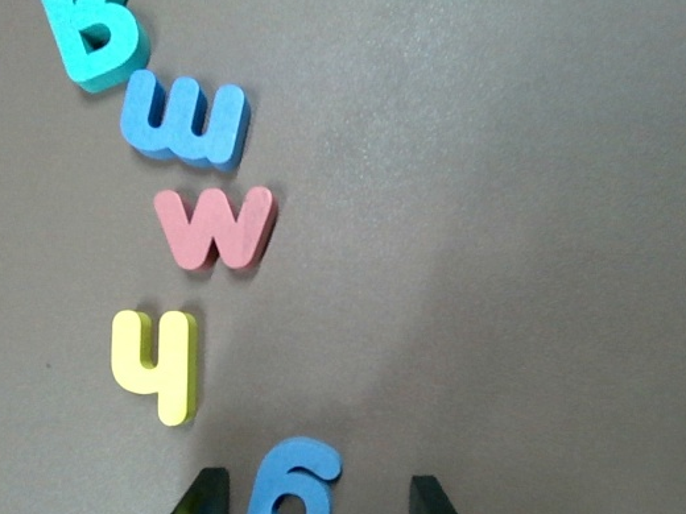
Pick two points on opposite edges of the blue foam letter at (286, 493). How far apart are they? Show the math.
True size ≈ 2.3 cm
Edge pixels: (253, 486), (330, 504)
Apparent size = √((330 − 253)² + (504 − 486)²) = 79 px
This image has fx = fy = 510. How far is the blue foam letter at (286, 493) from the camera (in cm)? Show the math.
Depth = focal length × true size / apparent size = 510 × 2.3 / 79 = 14.8 cm
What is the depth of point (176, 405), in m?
0.150
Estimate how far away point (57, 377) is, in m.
0.160
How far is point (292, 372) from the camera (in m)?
0.155
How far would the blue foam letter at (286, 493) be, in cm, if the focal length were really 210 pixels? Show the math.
Depth = focal length × true size / apparent size = 210 × 2.3 / 79 = 6.1 cm
